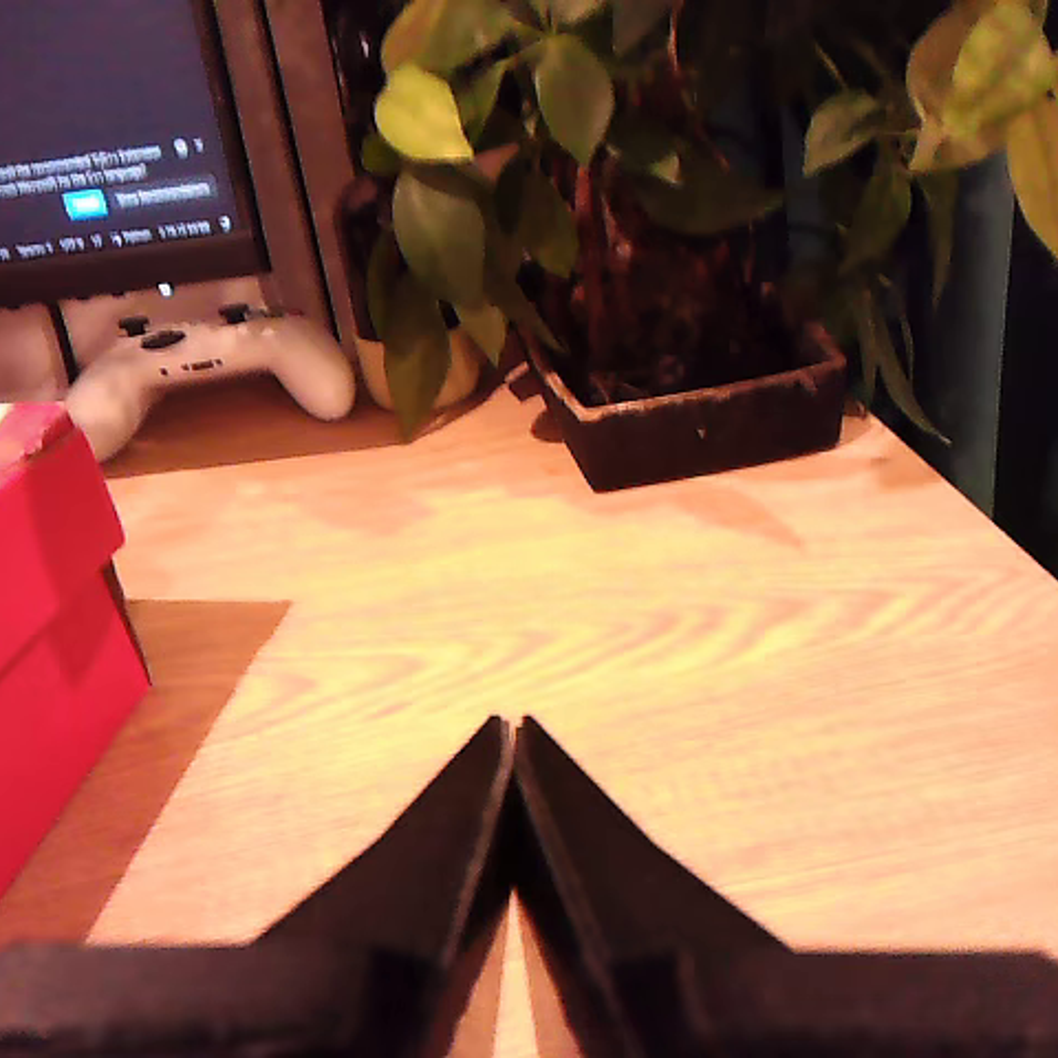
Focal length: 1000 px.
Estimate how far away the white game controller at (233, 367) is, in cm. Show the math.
Physical size: about 14.6 cm
Opposite edges: (67, 397), (341, 349)
Apparent size = sqrt((341 - 67)^2 + (397 - 349)^2) = 278 px
Distance from the camera = focal length * physical size / apparent size = 1000 * 14.6 / 278 = 52.5 cm
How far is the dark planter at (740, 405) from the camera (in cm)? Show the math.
Physical size: about 12.4 cm
Opposite edges: (556, 417), (842, 399)
Apparent size = sqrt((842 - 556)^2 + (417 - 399)^2) = 287 px
Distance from the camera = focal length * physical size / apparent size = 1000 * 12.4 / 287 = 43.2 cm
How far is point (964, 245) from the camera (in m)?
0.517
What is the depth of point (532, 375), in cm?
55.6
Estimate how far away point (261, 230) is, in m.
0.413
